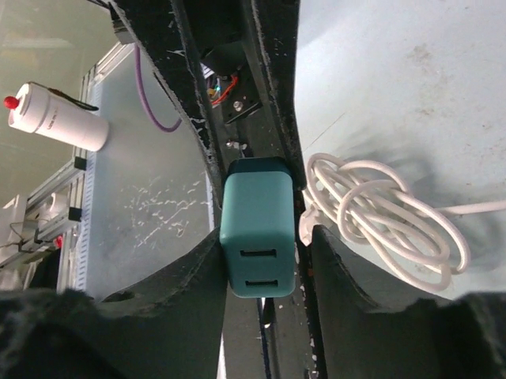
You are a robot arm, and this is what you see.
grip width for the teal plug block at (258,200) = 2.5 centimetres
viewer distance to the teal plug block at (258,200) = 12.3 centimetres
length estimate for the teal plug block at (258,200) = 5.4 centimetres
